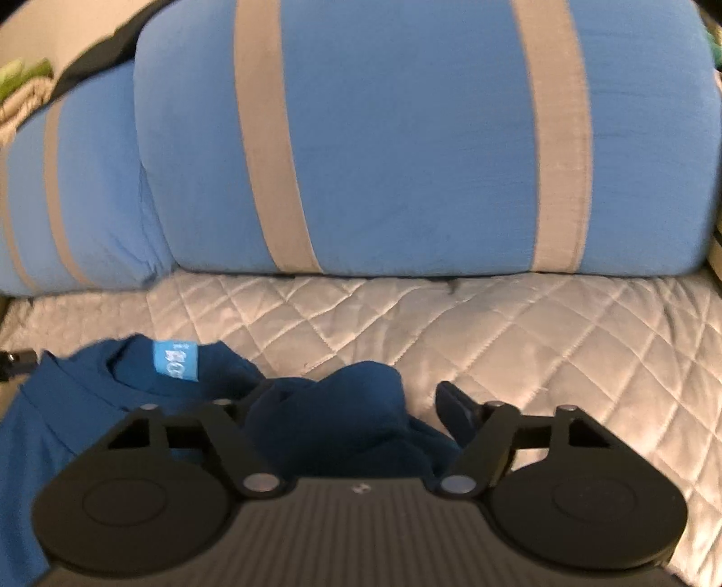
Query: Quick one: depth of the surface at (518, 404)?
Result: ~6.9 in
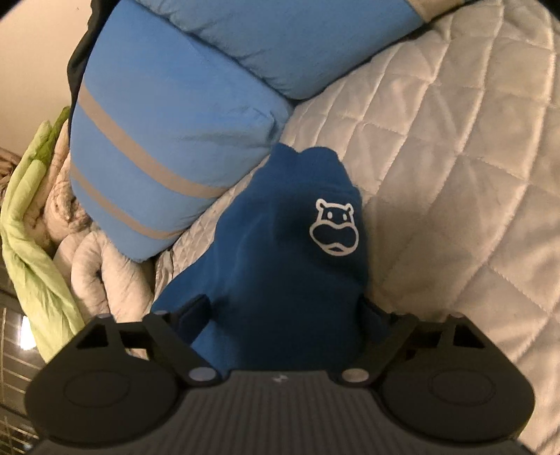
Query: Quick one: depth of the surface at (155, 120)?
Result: ~10.6 in
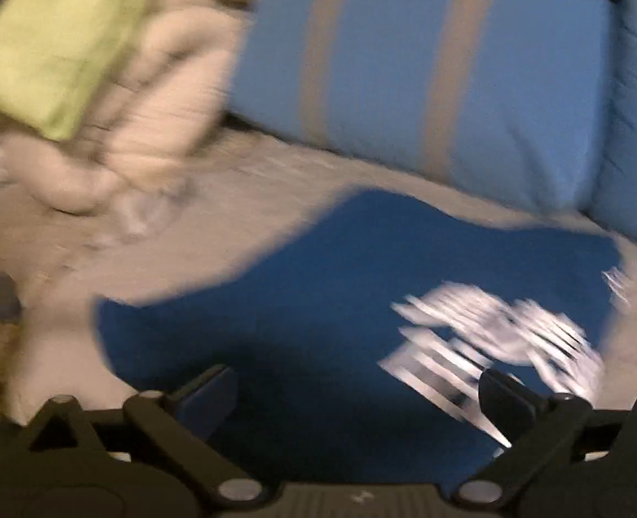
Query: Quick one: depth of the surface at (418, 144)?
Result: ~20.2 in
